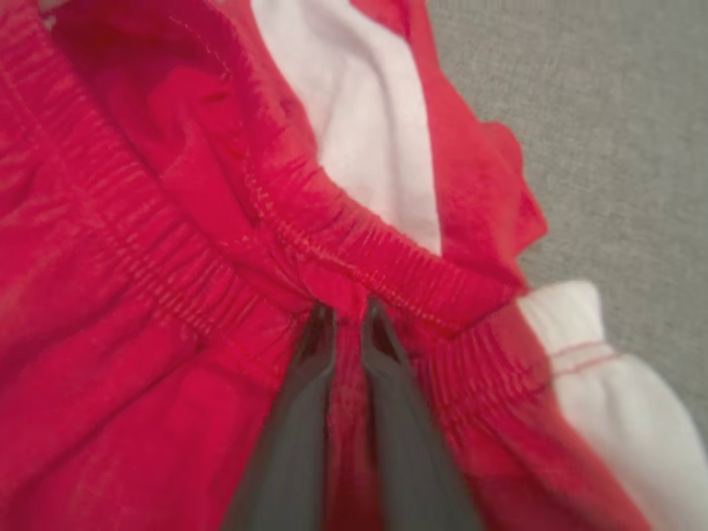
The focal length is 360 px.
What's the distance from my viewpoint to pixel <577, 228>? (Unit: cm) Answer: ~9.5 cm.
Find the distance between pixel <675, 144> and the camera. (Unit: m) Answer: ~0.106 m.
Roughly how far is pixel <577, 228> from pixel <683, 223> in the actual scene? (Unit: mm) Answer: ~33 mm.
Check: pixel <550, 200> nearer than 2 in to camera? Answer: No.
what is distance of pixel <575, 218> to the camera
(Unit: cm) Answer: ~9.6 cm.
